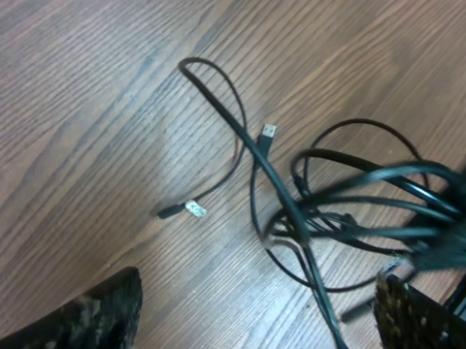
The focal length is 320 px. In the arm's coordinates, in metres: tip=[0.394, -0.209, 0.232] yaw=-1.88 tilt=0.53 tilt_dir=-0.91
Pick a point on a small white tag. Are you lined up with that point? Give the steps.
Small white tag: at (198, 211)
Where the gripper would land: (187, 202)
Gap right in the picture ≈ 0.011 m
Gap up in the picture ≈ -0.009 m
Picture right, in the arm's axes = (cos(yaw), sin(yaw)) = (cos(-1.88), sin(-1.88)) = (-0.304, -0.953)
Picture up, in the arm's axes = (-sin(yaw), cos(yaw)) = (0.953, -0.304)
Move = gap right × picture right + gap up × picture up = 0.011 × (-0.304, -0.953) + (-0.009) × (0.953, -0.304) = (-0.012, -0.008) m
New position = tip + move = (0.394, -0.209) + (-0.012, -0.008) = (0.382, -0.217) m
Distance to move = √((-0.012)² + (-0.008)²) = 0.014 m
Lined up (within 0.02 m)? 0.014 < 0.02, so yes
